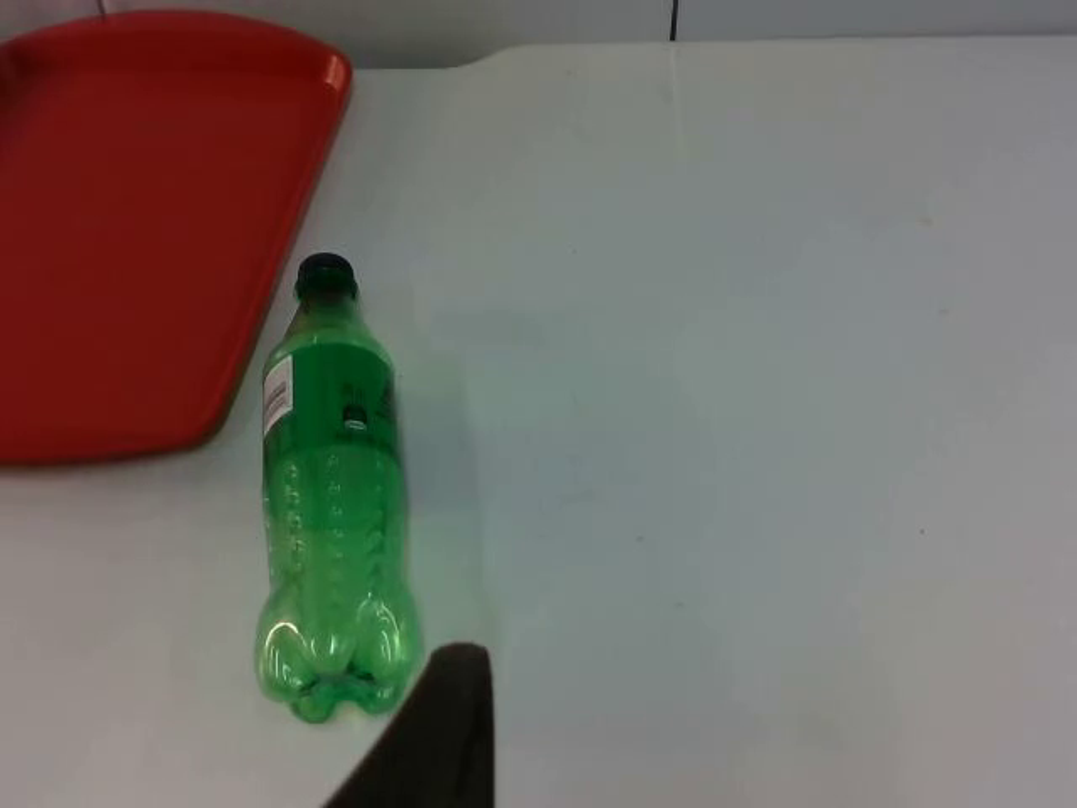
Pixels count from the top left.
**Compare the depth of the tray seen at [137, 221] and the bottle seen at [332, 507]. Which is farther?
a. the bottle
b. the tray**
b.

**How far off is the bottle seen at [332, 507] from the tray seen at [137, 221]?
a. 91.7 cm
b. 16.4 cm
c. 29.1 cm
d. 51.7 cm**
c.

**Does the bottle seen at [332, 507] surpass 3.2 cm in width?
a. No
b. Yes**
b.

